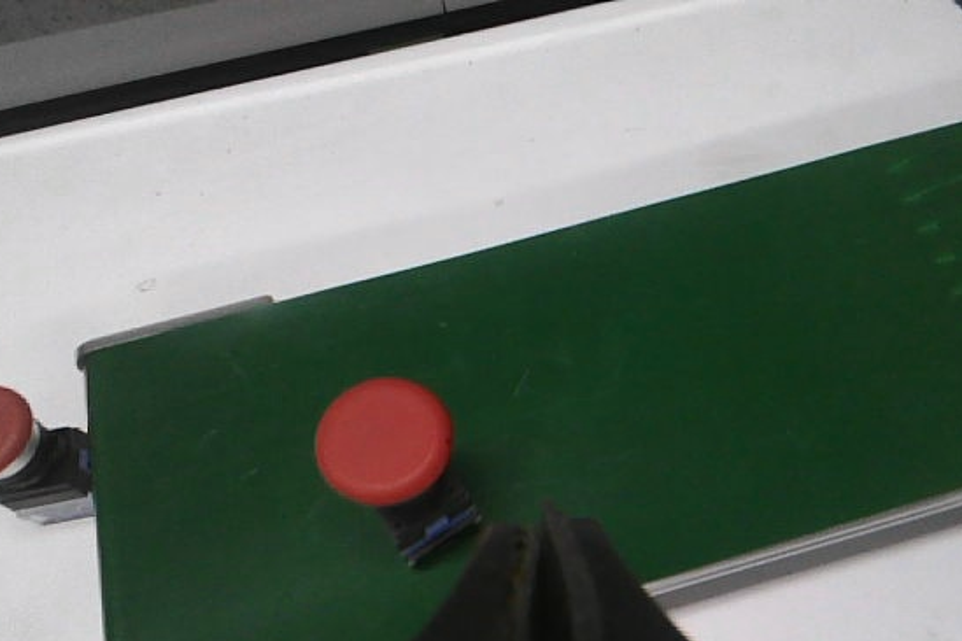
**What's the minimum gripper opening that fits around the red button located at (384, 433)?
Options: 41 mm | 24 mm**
41 mm

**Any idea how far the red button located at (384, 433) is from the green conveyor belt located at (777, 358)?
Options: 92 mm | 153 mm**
153 mm

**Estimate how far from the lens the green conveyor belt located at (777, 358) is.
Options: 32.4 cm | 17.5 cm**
32.4 cm

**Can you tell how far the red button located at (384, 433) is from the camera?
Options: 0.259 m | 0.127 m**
0.259 m

